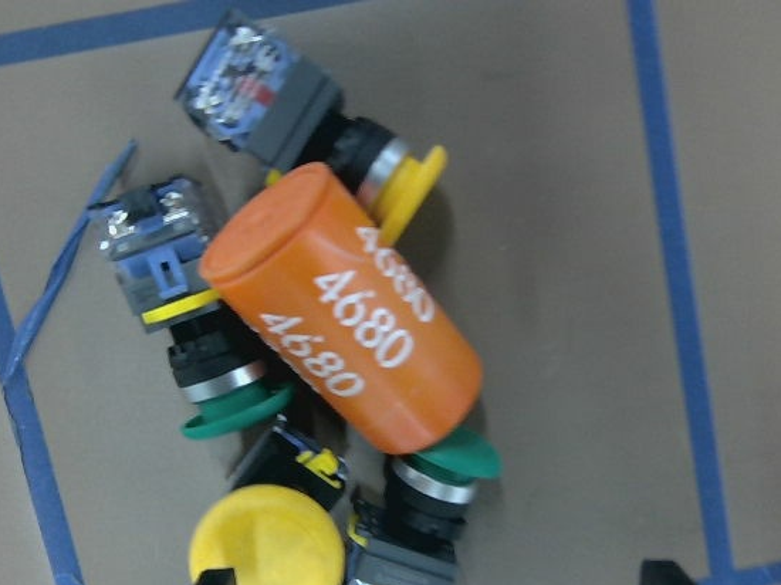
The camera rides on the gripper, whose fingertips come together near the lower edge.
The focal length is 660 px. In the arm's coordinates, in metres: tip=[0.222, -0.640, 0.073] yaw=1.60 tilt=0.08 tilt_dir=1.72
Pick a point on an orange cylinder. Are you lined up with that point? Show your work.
Orange cylinder: pixel (342, 328)
Spot straight below the gripper: (408, 503)
Error right in the picture ≈ -0.020 m
Error up in the picture ≈ 0.061 m
Picture right, in the arm's axes = (cos(yaw), sin(yaw)) = (cos(1.60), sin(1.60)) = (-0.029, 1.000)
Picture up, in the arm's axes = (-sin(yaw), cos(yaw)) = (-1.000, -0.029)
Move = error right × picture right + error up × picture up = -0.020 × (-0.029, 1.000) + 0.061 × (-1.000, -0.029) = (-0.060, -0.022) m
Target = tip + move = (0.222, -0.640) + (-0.060, -0.022) = (0.162, -0.662) m
Length of the move = √((-0.060)² + (-0.022)²) = 0.064 m
Lined up (within 0.02 m)? 0.064 ≥ 0.02, so no
